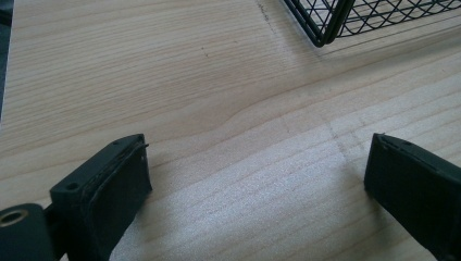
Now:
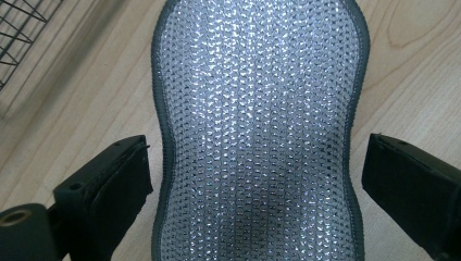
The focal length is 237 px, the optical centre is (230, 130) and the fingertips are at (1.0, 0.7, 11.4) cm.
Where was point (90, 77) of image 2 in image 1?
[422, 71]
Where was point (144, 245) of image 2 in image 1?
out of view
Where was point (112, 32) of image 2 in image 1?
[457, 53]
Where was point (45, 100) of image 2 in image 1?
[367, 64]
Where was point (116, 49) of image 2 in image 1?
[458, 65]
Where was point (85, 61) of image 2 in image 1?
[421, 59]
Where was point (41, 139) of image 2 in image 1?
[347, 89]
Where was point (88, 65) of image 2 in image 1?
[423, 63]
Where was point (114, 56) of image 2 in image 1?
[455, 68]
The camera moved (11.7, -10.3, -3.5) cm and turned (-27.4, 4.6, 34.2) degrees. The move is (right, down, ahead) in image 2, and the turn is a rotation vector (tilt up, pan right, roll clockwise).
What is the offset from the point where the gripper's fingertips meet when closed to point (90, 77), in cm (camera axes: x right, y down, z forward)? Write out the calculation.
Match in image 1: (422, 71)
Lens distortion: small
Without the rotation = (422, 71) rotated by (27.4, -4.6, -34.2) degrees = (339, -211)
Disparity in y = -211 - 77 = -288 px
Pixels from centre = -211 - 130 = -341 px
Depth = (focal length × move down - pixels from centre × move ahead) / disparity = (237 × (-10.3) - (-341) × (-3.5)) / (-288) = (-2441.1 - 1193.5) / (-288) = -3634.6 / (-288) = 12.6 cm
Right of the camera = (x - centre x) × depth / focal length = (90 - 230) × 12.6 / 237 = -7.4 cm
Down from the camera = (y - centre y) × depth / focal length = (77 - 130) × 12.6 / 237 = -2.8 cm
From the fingertips = (right, down, depth) - fingertips = (-7.4, -2.8, 12.6) - (1.0, 0.7, 11.4) = (-8.4, -3.5, 1.2) cm
Between the fingers? no
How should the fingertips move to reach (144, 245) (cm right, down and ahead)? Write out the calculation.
Match in image 1: out of view, so can't triangulate
Depth by eye ≈ 12.7 cm
Right of the camera = (x - centre x) × depth / focal length = (144 - 230) × 12.7 / 237 = -4.6 cm
Down from the camera = (y - centre y) × depth / focal length = (245 - 130) × 12.7 / 237 = 6.2 cm
From the fingertips = (right, down, depth) - fingertips = (-4.6, 6.2, 12.7) - (1.0, 0.7, 11.4) = (-5.6, 5.5, 1.3) cm
Between the fingers? no
